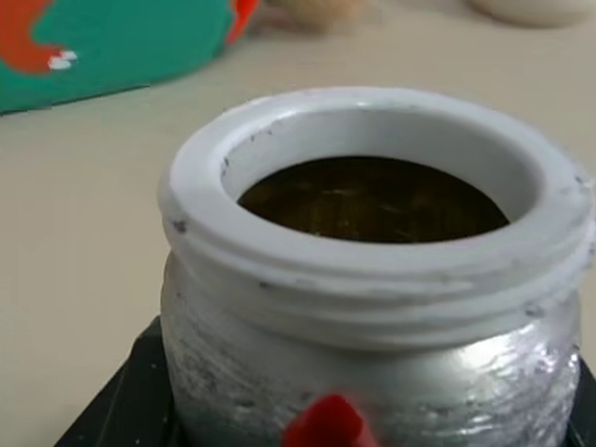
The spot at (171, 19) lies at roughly 31 cm from the camera.
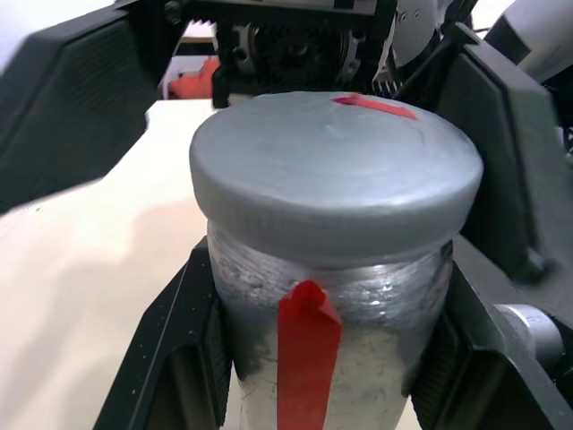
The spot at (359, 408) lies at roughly 7 cm from the camera.
